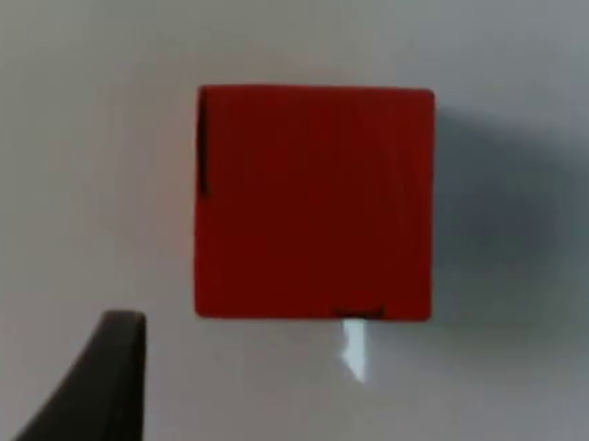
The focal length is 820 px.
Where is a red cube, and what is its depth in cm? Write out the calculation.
Location: (312, 216)
Edge pixels: (197, 200), (430, 205)
Apparent span = √((430 − 197)² + (205 − 200)²) = 233 px
Physical span ≈ 4.8 cm
Distance = focal length × physical span ÷ apparent span = 820 × 4.8 ÷ 233 = 16.9 cm
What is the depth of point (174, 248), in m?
0.23
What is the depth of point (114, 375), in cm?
9.4
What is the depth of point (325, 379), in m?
0.22
